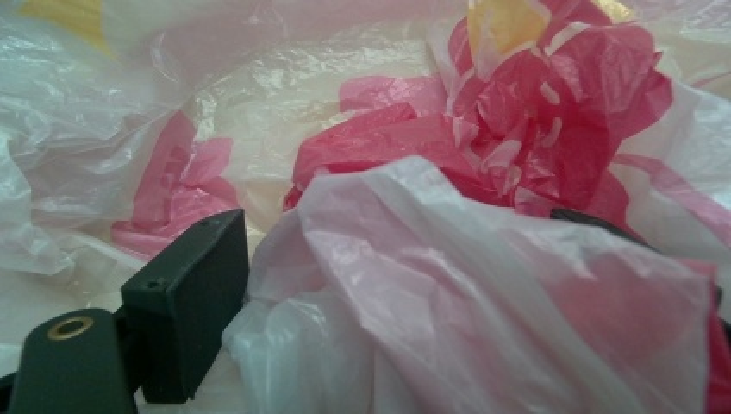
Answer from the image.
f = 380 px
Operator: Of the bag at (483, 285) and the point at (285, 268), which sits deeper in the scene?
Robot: The point at (285, 268) sits farther back.
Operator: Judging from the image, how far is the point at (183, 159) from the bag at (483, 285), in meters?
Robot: roughly 0.111 metres
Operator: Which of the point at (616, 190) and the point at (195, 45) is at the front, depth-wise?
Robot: The nearer one is the point at (616, 190).
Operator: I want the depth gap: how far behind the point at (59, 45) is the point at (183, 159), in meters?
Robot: Roughly 0.025 metres farther from the camera.
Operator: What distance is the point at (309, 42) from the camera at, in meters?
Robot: The depth is 0.152 metres.
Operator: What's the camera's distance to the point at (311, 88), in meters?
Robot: 0.144 metres from the camera.
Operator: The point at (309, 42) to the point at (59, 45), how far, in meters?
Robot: That's roughly 0.082 metres.
